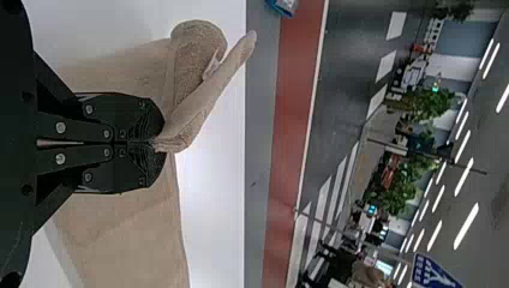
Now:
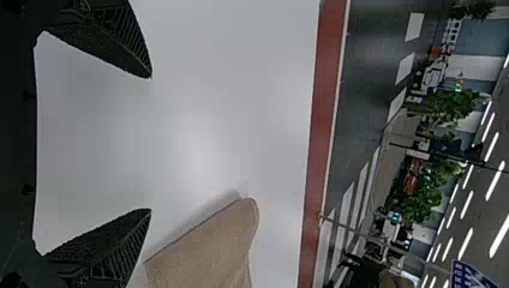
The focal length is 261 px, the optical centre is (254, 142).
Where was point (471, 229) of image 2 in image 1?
[440, 222]
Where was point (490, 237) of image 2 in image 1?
[456, 229]
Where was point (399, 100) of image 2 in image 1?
[379, 96]
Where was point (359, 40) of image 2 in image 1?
[339, 37]
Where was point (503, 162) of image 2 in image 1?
[472, 159]
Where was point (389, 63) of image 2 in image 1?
[370, 59]
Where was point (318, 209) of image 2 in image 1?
[293, 203]
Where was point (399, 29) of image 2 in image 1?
[380, 28]
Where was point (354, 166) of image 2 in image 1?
[332, 160]
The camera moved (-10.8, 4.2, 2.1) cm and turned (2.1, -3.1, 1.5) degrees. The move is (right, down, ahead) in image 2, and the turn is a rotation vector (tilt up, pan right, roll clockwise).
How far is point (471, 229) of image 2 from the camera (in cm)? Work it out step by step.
Match in image 1: (440, 222)
Lens distortion: small
With the camera's turn undone = (440, 222) rotated by (-2.1, 3.1, -1.5) degrees = (467, 231)
Disparity in x = 467 - 471 = -4 px, too small to triangulate
Estimated depth ≈ 742.0 cm
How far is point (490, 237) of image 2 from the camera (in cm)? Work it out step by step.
Match in image 1: (456, 229)
Lens distortion: small
With the camera's turn undone = (456, 229) rotated by (-2.1, 3.1, -1.5) degrees = (485, 238)
Disparity in x = 485 - 490 = -5 px, too small to triangulate
Estimated depth ≈ 586.9 cm
